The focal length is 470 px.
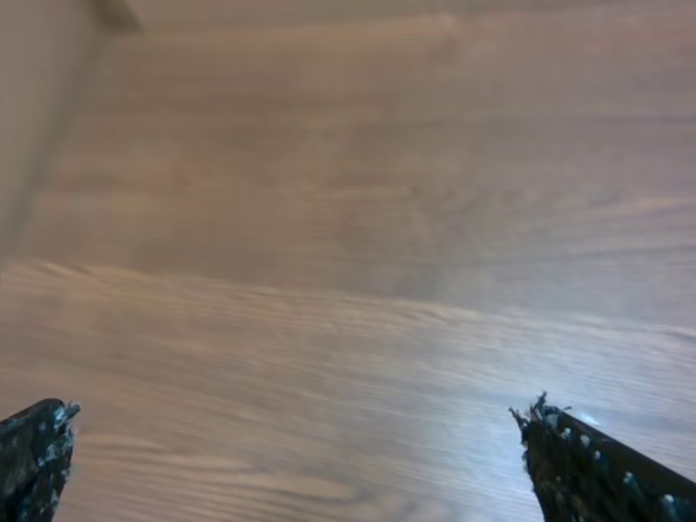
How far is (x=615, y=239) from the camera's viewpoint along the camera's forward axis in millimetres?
433

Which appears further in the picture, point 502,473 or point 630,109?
point 630,109

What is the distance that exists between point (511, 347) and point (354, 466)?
6.41 inches

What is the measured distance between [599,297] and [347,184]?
0.25 meters

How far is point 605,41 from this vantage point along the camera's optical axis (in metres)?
0.53

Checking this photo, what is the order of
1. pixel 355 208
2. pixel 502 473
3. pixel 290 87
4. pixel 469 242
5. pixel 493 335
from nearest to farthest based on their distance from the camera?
1. pixel 502 473
2. pixel 493 335
3. pixel 469 242
4. pixel 355 208
5. pixel 290 87

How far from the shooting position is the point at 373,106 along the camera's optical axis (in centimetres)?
53.9

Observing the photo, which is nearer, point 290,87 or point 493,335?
point 493,335

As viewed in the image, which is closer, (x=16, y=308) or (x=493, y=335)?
(x=493, y=335)

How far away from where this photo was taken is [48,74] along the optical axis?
590mm

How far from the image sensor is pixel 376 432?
39.2 centimetres

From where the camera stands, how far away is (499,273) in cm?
43.5

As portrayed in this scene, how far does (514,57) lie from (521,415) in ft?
1.25

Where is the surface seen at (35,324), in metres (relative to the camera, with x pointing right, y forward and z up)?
(-0.343, 0.485, -0.069)

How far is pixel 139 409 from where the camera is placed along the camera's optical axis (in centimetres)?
42.8

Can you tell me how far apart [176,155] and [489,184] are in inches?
14.16

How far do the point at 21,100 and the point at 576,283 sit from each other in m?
0.66

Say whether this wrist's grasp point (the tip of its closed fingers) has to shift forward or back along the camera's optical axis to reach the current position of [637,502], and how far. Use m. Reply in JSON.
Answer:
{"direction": "back", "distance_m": 0.025}

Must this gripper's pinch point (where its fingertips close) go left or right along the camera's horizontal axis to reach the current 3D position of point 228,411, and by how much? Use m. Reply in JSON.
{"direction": "left", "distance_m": 0.099}

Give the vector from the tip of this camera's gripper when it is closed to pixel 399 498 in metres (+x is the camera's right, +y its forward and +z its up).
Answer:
(0.049, 0.275, -0.151)

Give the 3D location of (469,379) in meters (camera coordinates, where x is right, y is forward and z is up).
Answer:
(0.099, 0.400, -0.098)

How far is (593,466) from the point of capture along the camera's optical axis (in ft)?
0.26

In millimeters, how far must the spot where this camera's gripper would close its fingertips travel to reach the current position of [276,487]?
332

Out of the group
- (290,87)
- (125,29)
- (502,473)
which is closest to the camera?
(502,473)

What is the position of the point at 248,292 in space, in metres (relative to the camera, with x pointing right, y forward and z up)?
(-0.100, 0.463, -0.031)

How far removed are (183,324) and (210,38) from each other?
1.358 feet

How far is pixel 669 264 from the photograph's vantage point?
1.369ft
